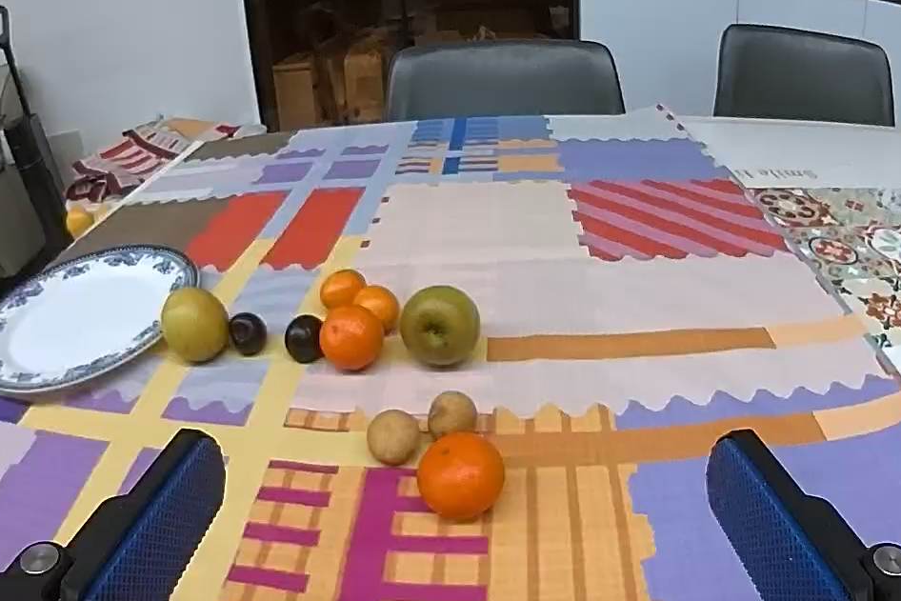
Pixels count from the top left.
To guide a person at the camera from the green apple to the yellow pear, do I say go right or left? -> left
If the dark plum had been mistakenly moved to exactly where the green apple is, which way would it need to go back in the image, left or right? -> left
